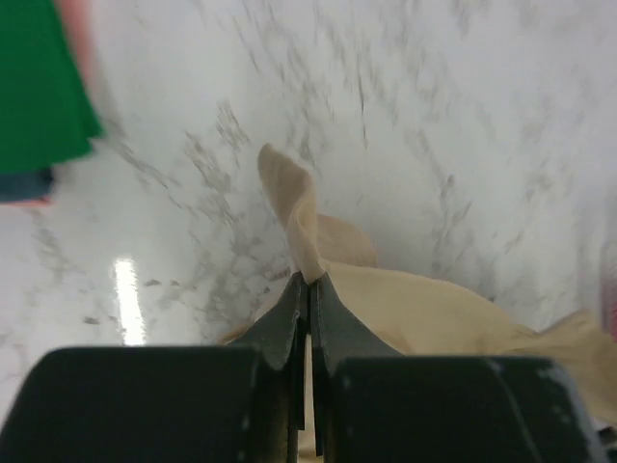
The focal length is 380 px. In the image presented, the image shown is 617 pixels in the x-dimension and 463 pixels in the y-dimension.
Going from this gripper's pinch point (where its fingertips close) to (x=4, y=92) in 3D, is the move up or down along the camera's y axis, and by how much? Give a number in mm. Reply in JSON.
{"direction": "up", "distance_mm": 119}

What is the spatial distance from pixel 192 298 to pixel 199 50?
247mm

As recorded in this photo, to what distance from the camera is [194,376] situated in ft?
0.11

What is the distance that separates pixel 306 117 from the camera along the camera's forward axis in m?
0.41

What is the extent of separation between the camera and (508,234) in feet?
1.62

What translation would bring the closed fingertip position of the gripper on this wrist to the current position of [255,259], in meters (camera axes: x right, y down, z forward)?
(-0.059, 0.009, 0.245)

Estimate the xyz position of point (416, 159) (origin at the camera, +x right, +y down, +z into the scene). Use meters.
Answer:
(0.123, -0.088, 0.449)

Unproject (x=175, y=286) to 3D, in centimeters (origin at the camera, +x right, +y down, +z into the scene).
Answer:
(-13.6, 5.3, 37.2)

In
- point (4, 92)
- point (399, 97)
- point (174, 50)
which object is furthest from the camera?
point (399, 97)

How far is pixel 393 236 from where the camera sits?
44.2 cm

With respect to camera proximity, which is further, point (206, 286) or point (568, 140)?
point (568, 140)

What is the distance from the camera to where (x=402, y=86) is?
1.448ft

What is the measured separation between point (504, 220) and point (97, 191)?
473 mm

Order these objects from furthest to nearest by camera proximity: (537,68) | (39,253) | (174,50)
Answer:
(537,68)
(174,50)
(39,253)

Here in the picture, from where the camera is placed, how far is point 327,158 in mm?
415

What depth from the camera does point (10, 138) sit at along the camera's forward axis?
0.877 ft

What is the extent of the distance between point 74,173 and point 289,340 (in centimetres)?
34.7

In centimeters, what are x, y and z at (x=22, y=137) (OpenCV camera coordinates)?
(-21.1, -6.9, 27.0)

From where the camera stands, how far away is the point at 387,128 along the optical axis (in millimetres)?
436

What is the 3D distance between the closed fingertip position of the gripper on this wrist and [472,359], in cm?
11.8

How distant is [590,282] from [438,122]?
1.093ft

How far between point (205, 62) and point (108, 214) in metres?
0.18

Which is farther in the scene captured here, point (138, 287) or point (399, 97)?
point (399, 97)

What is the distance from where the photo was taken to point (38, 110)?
273mm

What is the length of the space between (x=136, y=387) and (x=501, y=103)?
55.3 centimetres

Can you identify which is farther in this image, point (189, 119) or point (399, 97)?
point (399, 97)

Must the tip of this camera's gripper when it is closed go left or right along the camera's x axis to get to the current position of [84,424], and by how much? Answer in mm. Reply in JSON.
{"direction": "left", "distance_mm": 17}
